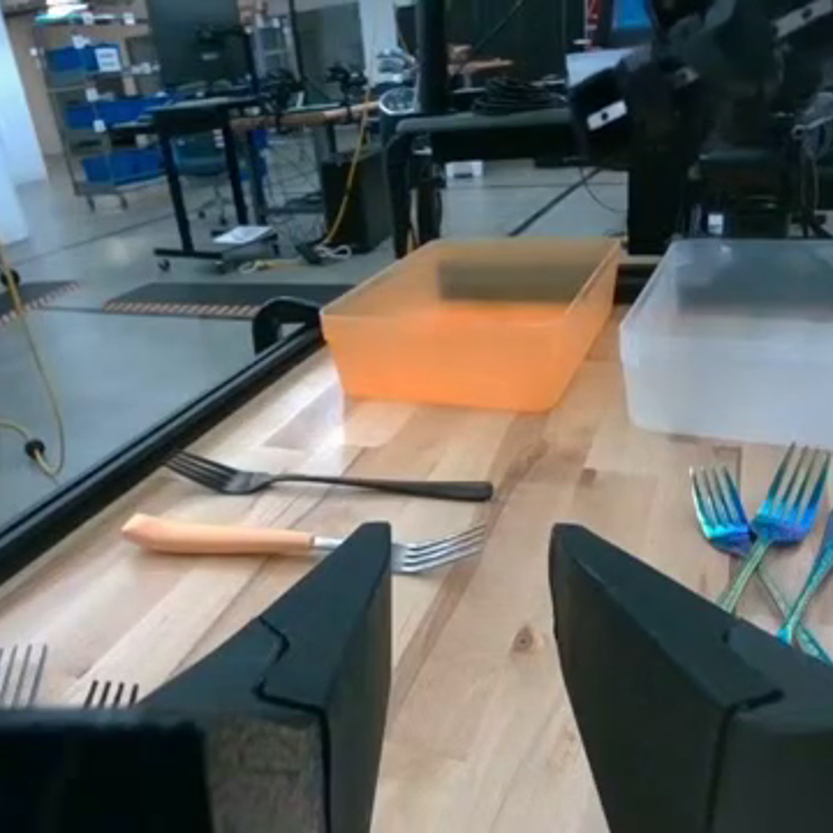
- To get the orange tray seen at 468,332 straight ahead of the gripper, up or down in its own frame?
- down
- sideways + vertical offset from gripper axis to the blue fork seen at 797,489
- 0.201 m right, 0.116 m down
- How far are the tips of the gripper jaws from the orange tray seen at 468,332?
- 0.412 m
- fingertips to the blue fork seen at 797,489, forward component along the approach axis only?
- 0.272 m
